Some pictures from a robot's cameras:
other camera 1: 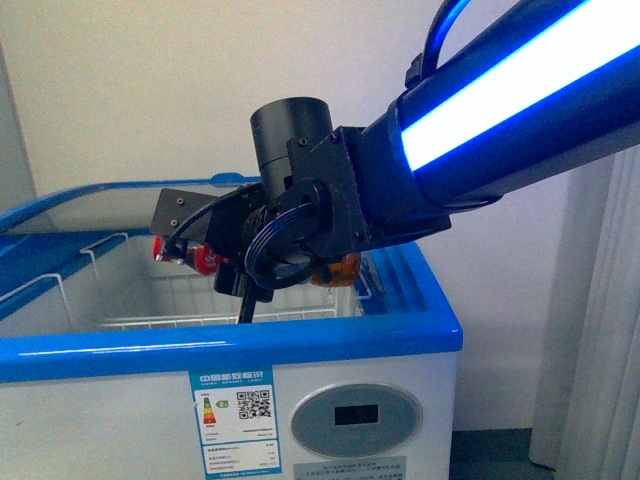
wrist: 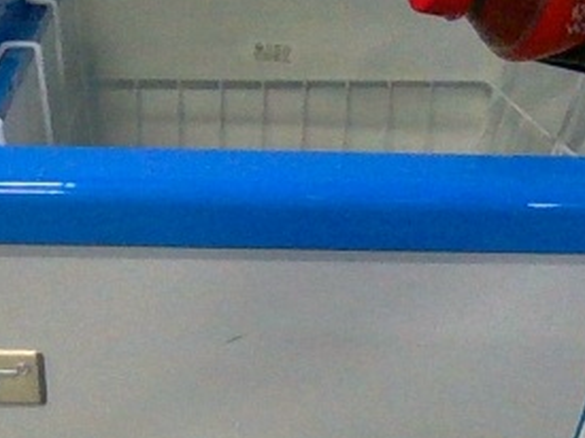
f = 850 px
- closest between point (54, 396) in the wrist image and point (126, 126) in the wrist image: point (54, 396) in the wrist image
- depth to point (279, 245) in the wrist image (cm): 27.2
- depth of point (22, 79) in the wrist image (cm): 46.0
